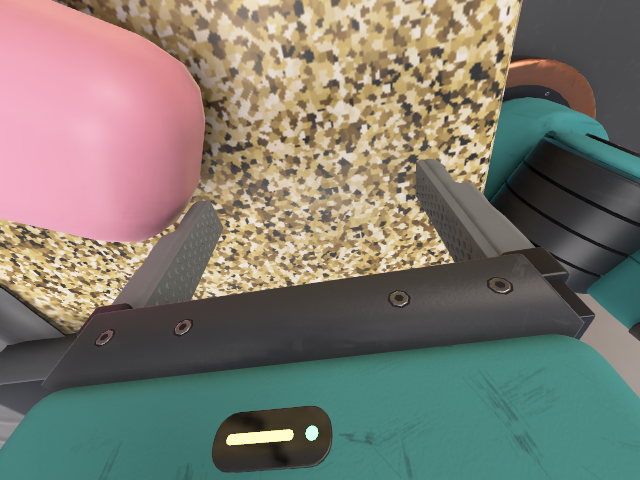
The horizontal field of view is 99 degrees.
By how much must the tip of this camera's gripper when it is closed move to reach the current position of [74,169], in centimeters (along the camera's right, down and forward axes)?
(-8.2, -0.1, -5.4)

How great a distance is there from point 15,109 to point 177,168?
48mm

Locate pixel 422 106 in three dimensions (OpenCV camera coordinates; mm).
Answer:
(59, -77, 159)

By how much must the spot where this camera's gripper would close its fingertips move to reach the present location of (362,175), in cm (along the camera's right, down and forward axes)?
(3.3, -2.0, 3.4)

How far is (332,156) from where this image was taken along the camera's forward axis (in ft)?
0.580

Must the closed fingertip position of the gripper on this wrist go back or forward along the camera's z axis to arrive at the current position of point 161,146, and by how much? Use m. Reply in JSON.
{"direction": "back", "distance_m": 0.045}

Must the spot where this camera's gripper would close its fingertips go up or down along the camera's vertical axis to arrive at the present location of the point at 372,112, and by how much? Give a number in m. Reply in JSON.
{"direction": "up", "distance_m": 0.051}

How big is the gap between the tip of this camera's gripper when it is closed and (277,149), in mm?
46

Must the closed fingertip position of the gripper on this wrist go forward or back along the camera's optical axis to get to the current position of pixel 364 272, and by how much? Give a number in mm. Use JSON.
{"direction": "forward", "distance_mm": 91}

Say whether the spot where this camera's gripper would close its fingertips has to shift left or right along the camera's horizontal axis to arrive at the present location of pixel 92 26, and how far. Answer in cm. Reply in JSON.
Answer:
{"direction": "left", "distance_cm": 7.7}

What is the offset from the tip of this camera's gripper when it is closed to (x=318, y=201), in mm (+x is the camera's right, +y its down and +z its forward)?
(3, -4, 46)

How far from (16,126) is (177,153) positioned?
1.81 inches

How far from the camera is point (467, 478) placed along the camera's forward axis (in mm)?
35

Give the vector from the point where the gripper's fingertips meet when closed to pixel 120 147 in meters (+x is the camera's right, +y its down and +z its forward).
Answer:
(-0.066, -0.009, -0.055)

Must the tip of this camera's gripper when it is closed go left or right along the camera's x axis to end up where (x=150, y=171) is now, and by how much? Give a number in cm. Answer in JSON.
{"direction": "left", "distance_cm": 6.3}

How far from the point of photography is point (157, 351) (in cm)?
6.1

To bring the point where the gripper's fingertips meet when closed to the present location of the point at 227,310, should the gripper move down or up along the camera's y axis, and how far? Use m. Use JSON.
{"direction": "down", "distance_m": 0.041}

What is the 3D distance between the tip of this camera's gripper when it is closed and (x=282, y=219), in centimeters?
6.1

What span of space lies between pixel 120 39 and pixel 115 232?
0.244 feet

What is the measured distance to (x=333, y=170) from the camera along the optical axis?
0.183 metres
